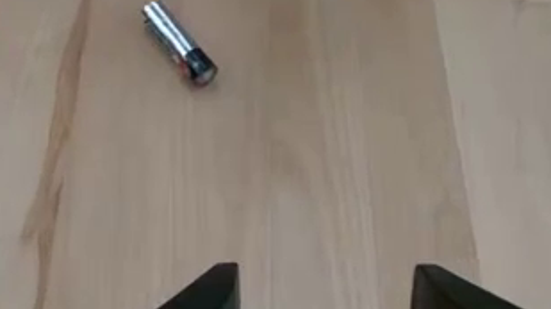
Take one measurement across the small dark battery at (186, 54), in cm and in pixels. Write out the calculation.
True size ≈ 5.2 cm
Endpoints: (144, 6), (210, 82)
Apparent size = √((210 − 144)² + (82 − 6)²) = 101 px
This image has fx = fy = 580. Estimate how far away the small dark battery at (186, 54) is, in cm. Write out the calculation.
Distance = focal length × true size / apparent size = 580 × 5.2 / 101 = 29.9 cm
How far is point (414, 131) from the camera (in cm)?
28.9
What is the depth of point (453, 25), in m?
0.322
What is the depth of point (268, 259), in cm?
25.2
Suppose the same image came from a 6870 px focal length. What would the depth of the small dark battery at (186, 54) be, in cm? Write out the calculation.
Distance = focal length × true size / apparent size = 6870 × 5.2 / 101 = 353.7 cm
